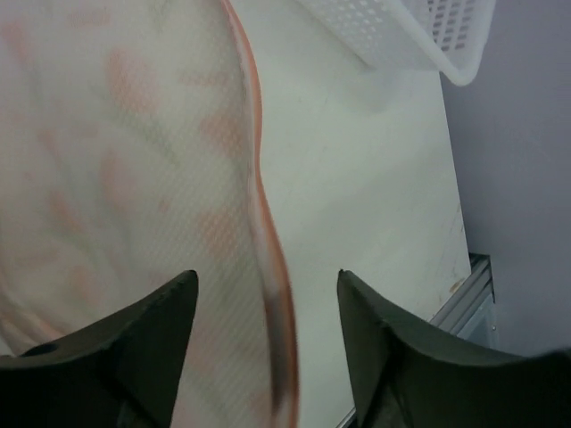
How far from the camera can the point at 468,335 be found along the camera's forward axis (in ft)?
1.900

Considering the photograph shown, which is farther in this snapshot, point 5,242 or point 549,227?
point 549,227

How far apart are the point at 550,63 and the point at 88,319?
0.570 m

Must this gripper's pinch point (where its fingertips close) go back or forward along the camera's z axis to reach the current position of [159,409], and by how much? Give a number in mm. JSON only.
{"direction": "back", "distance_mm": 49}

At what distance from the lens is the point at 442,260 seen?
516 millimetres

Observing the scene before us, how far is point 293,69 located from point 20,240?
9.91 inches

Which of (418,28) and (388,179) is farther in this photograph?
(388,179)

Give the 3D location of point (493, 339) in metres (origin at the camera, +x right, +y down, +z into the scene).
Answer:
(0.386, 0.233, 0.656)

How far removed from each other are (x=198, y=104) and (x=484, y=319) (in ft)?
2.007

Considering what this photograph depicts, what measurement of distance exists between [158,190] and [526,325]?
664 mm

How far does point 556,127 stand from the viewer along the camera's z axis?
457 millimetres

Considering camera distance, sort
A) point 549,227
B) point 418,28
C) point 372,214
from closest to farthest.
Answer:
point 418,28 < point 372,214 < point 549,227

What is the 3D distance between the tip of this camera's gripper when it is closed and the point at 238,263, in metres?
0.154

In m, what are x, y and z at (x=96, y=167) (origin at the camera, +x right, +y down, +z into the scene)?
(-0.128, -0.033, 0.227)

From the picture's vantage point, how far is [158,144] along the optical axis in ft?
0.823

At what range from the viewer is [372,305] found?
0.102 metres

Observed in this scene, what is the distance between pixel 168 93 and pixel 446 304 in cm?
48.7

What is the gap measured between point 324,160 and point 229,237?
5.12 inches

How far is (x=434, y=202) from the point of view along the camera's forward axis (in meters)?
0.494

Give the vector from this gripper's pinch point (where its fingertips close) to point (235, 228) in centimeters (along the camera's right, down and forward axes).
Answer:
(-3.9, -1.4, 14.6)

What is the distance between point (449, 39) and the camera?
1.154 feet

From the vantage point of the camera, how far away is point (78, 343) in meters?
0.074

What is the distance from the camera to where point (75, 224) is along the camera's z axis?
0.221 metres

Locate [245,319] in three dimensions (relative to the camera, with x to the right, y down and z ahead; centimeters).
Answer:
(-4.0, 9.0, 30.5)

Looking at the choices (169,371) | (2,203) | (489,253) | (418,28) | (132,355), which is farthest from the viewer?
(489,253)

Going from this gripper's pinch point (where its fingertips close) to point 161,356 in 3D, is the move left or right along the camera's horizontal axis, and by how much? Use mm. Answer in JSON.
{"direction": "left", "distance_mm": 30}

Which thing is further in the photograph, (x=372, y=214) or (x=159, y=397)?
(x=372, y=214)
